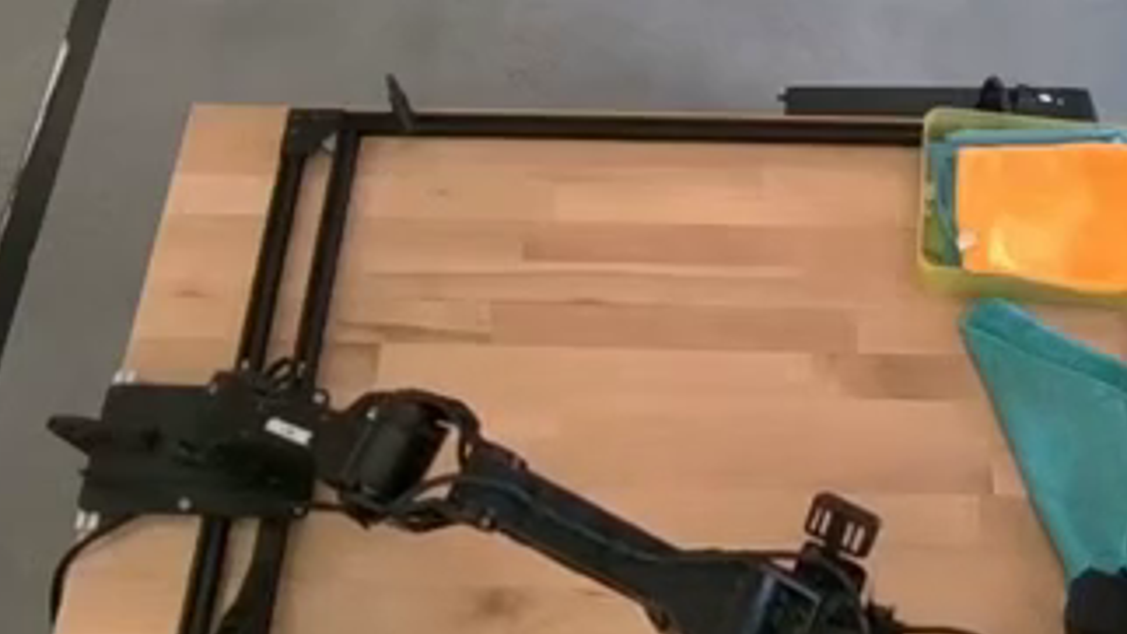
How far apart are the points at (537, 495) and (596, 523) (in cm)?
4.3
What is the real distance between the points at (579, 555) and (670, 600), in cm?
6.7
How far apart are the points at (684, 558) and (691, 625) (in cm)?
4.2
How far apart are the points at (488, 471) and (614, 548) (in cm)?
9.5
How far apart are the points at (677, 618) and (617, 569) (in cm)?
5.0
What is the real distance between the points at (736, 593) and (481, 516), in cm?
17.5
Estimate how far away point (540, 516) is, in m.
0.708
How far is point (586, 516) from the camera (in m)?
0.719
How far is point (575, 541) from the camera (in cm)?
71.2
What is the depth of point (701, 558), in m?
0.737
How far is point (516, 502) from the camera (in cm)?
70.4
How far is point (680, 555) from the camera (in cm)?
73.4
